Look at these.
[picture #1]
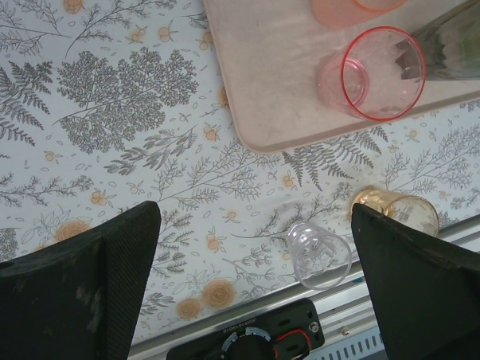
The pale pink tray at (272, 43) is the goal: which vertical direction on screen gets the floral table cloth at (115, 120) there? up
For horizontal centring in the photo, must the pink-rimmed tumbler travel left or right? left
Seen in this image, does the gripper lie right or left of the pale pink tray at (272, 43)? left
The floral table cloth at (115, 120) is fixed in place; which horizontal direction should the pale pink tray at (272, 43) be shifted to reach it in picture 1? left
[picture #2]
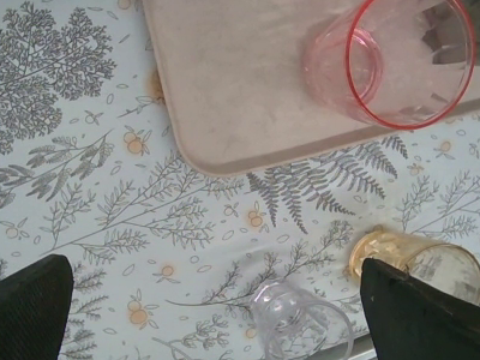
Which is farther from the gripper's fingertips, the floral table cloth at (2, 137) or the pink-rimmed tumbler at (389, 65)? pink-rimmed tumbler
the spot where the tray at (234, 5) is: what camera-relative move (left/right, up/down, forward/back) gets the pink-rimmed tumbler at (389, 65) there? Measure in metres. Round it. left by 0.12, up by 0.04, back by 0.02
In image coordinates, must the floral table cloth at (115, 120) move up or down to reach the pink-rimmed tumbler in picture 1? up
